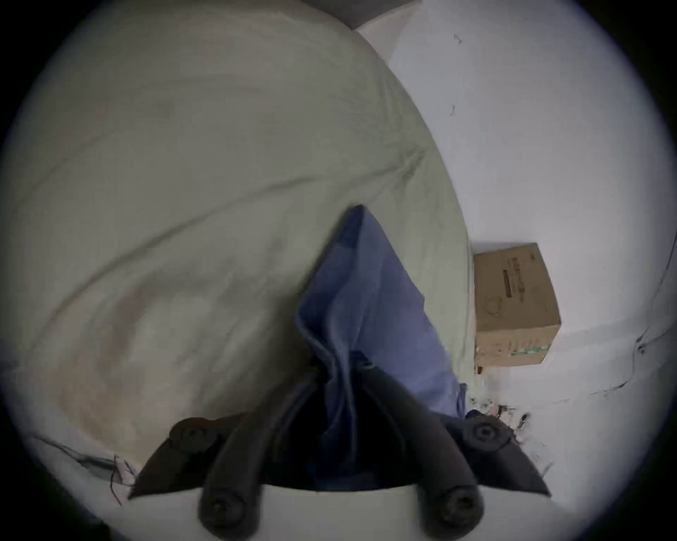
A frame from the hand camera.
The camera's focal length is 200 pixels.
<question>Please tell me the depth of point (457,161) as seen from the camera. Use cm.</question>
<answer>84.0 cm</answer>
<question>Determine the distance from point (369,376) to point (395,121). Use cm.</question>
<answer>46.8 cm</answer>
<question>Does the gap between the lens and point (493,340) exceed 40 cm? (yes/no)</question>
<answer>yes</answer>
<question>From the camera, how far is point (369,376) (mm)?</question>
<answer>79 mm</answer>
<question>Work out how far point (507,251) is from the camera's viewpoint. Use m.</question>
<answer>1.035 m</answer>
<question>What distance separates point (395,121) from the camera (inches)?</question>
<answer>13.5 in</answer>
